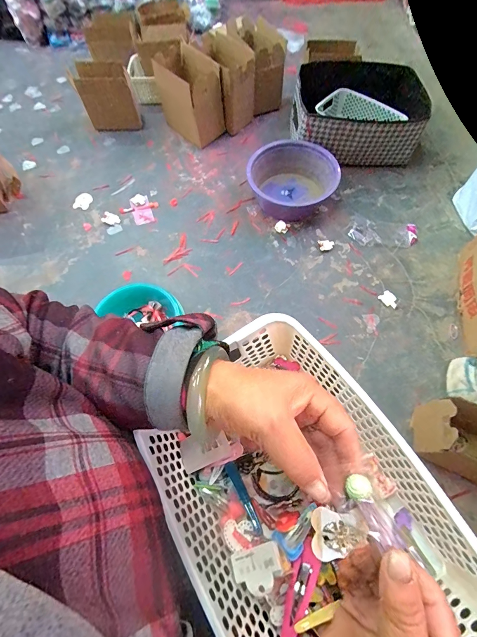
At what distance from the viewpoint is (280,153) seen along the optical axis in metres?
1.027

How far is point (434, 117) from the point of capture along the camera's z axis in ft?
4.042

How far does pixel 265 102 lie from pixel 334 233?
64.5 cm

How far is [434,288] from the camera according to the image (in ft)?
3.002

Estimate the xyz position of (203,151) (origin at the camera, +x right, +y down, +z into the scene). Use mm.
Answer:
(-130, -619, 1145)

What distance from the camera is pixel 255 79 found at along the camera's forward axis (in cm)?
109.7

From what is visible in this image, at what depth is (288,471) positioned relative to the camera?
0.625 feet

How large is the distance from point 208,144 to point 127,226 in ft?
1.478

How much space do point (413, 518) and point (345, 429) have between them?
174 millimetres

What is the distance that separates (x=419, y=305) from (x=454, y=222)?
358mm

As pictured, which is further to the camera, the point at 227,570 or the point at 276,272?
the point at 276,272

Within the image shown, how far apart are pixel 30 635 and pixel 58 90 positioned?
1728mm

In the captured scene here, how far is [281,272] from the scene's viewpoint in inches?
37.10

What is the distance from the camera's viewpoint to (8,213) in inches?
43.01

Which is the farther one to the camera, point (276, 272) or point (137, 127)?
point (137, 127)

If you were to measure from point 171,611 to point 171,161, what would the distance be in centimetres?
122.4

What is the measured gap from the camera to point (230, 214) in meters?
1.050

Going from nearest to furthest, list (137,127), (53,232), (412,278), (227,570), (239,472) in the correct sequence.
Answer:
(227,570) < (239,472) < (412,278) < (53,232) < (137,127)

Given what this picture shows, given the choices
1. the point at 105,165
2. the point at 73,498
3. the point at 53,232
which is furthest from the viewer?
the point at 105,165

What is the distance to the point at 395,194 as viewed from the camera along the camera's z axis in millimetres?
1073

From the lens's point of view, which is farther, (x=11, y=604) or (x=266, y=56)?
(x=266, y=56)

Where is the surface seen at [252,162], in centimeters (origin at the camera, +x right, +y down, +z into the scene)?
(4.4, -49.8, 98.3)

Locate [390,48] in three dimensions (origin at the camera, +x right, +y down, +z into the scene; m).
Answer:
(0.695, -1.232, 1.407)
